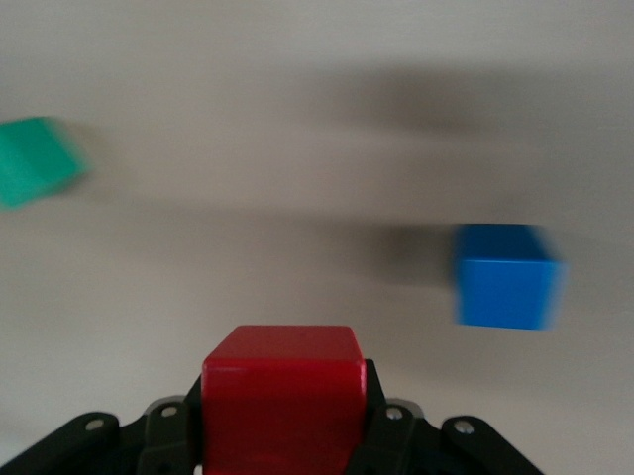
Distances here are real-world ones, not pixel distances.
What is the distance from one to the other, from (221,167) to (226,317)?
14.2 centimetres

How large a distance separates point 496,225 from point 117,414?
48.3cm

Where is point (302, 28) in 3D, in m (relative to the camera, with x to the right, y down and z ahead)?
(-0.010, -0.128, 0.231)

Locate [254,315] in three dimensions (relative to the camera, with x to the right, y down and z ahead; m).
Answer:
(-0.058, 0.068, 0.343)

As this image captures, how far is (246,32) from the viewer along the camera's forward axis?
0.786 feet

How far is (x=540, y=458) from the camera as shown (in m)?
0.339

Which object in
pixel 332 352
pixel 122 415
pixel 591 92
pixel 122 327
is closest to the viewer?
pixel 332 352

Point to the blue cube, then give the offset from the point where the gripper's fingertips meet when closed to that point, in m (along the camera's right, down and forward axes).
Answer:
[505,275], offset (0.117, -0.039, 0.054)

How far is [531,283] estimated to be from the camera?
21.7cm

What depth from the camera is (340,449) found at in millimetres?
115

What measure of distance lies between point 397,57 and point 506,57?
0.060 meters

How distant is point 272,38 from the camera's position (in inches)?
9.34

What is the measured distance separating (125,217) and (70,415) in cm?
34.1

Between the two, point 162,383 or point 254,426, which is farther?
point 162,383

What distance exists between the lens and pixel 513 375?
306 mm

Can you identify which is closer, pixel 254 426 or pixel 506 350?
pixel 254 426

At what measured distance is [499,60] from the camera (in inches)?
8.45

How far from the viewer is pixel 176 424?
0.360 feet
